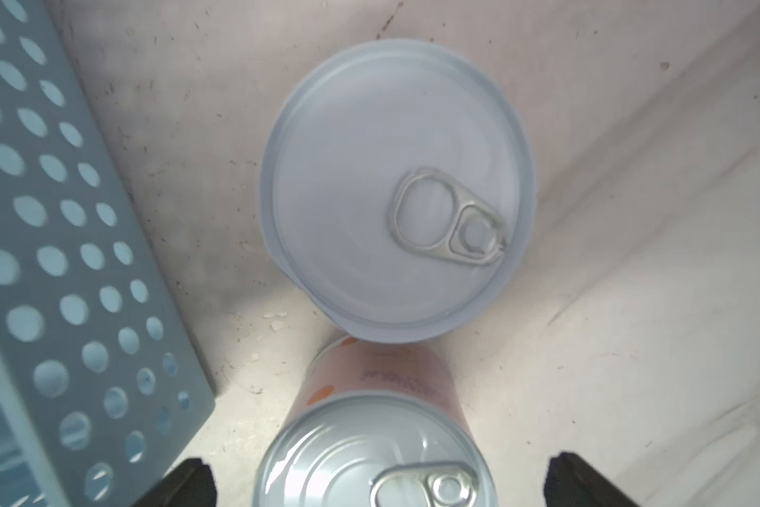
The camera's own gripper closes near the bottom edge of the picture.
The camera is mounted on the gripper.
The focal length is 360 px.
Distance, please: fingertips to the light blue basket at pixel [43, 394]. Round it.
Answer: About 3in straight-line.
